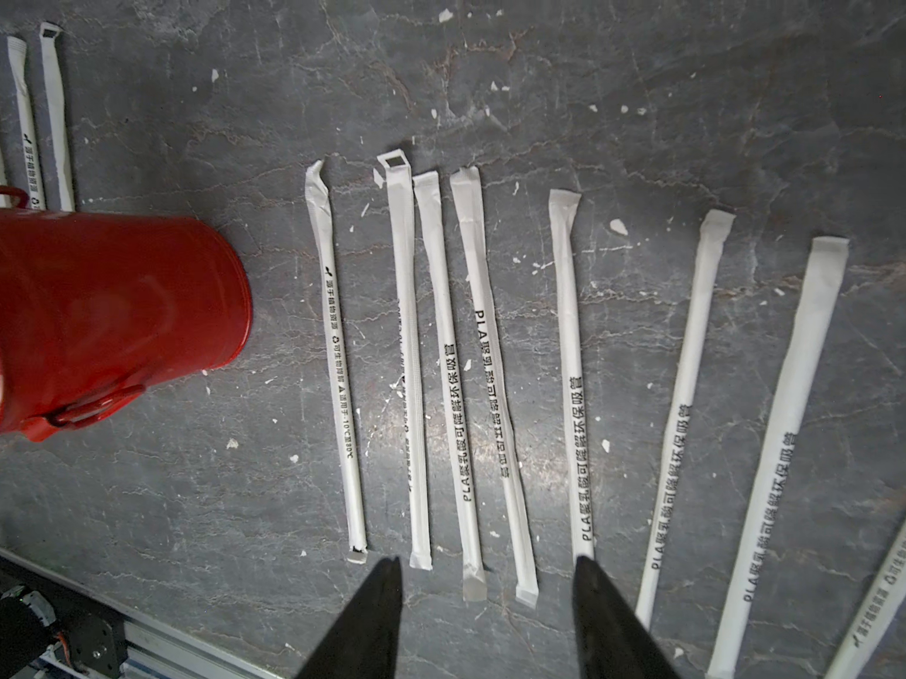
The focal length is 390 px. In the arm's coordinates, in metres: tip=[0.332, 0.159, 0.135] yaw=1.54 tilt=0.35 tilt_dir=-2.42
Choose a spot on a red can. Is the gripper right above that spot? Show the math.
Red can: at (96, 305)
Going straight down, the gripper lands at: (551, 401)
Gap right in the image ≈ -0.194 m
Gap up in the image ≈ 0.051 m
Image right, in the arm's axes = (cos(yaw), sin(yaw)) = (cos(1.54), sin(1.54)) = (0.031, 1.000)
Image up, in the arm's axes = (-sin(yaw), cos(yaw)) = (-1.000, 0.031)
Move = gap right × image right + gap up × image up = -0.194 × (0.031, 1.000) + 0.051 × (-1.000, 0.031) = (-0.057, -0.192) m
Target = tip + move = (0.332, 0.159) + (-0.057, -0.192) = (0.275, -0.033) m
Distance to move = √((-0.057)² + (-0.192)²) = 0.200 m
Lined up (within 0.02 m)? 0.200 ≥ 0.02, so no
